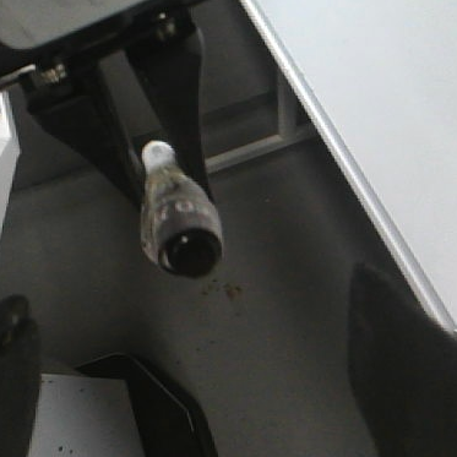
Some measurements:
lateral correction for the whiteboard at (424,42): right
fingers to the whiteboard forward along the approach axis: 37 cm
